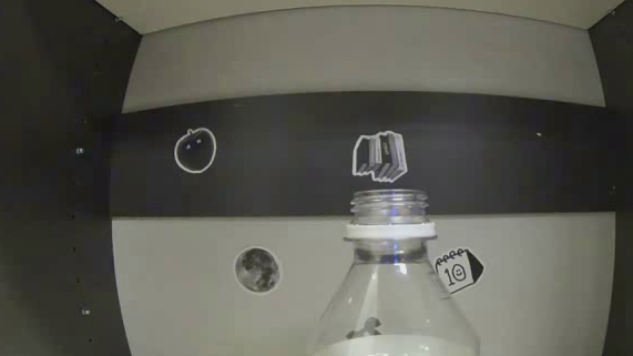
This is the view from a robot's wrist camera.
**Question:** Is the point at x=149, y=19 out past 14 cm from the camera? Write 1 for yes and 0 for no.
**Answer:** 1

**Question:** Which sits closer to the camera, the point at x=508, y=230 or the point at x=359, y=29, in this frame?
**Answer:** point at x=508, y=230

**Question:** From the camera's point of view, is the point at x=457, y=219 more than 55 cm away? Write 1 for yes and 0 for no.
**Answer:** 0

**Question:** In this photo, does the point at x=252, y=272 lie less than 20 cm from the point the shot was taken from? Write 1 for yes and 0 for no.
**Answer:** 0

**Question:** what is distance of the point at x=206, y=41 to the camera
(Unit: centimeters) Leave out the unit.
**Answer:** 34.8

